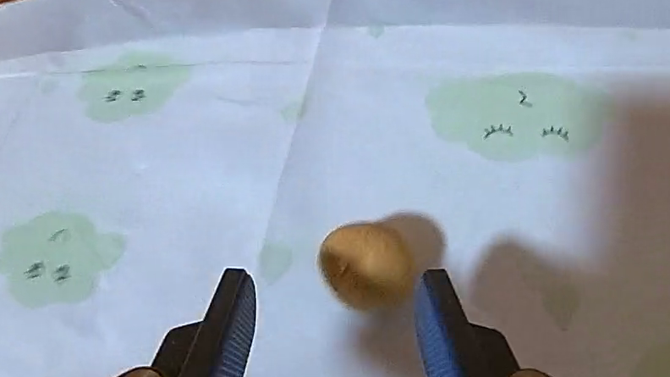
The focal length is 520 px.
camera to the yellowish-brown fruit at 367,261 distance pls
In millimeters, please. Digits only.
145
How wide do my fingers need to spread to hold the yellowish-brown fruit at 367,261 (millimeters)? Digits only.
27
